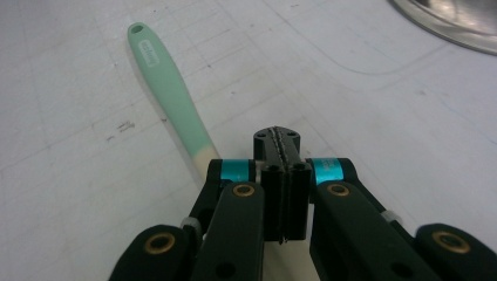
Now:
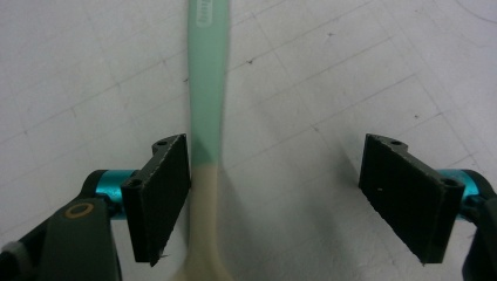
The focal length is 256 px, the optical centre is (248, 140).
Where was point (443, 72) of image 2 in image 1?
[328, 113]
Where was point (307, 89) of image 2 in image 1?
[212, 137]
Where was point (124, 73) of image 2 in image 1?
[56, 137]
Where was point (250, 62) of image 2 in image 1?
[164, 120]
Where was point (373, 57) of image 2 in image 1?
[268, 107]
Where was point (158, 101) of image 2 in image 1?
[80, 159]
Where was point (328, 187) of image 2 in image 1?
hidden
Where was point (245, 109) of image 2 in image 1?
[156, 159]
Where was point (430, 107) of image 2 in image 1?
[320, 142]
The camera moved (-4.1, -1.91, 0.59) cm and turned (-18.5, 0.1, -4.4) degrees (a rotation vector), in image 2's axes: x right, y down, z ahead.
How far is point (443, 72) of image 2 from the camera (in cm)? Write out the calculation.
Match in image 1: (328, 113)
Lens distortion: small
Without the rotation = (328, 113) rotated by (18.5, -0.1, 4.4) degrees = (340, 30)
Disparity in x = 340 - 443 = -103 px
Pixels from centre = 340 - 248 = 92 px
Depth = (focal length × move right - pixels from centre × move ahead) / disparity = (256 × (-4.1) - 92 × 0.59) / (-103) = (-1049.6 - 54.28) / (-103) = -1103.88 / (-103) = 10.7 cm
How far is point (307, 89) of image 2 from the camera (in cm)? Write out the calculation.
Match in image 1: (212, 137)
Lens distortion: small
Without the rotation = (212, 137) rotated by (18.5, -0.1, 4.4) degrees = (213, 48)
Disparity in x = 213 - 307 = -94 px
Pixels from centre = 213 - 248 = -35 px
Depth = (focal length × move right - pixels from centre × move ahead) / disparity = (256 × (-4.1) - (-35) × 0.59) / (-94) = (-1049.6 - (-20.65)) / (-94) = -1028.95 / (-94) = 10.9 cm
